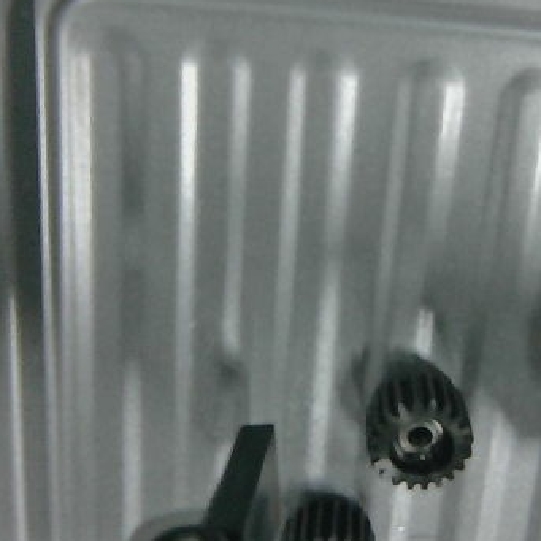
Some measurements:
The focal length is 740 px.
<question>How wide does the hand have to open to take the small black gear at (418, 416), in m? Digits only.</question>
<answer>0.021</answer>
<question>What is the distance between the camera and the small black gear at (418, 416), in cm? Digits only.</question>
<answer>14.6</answer>
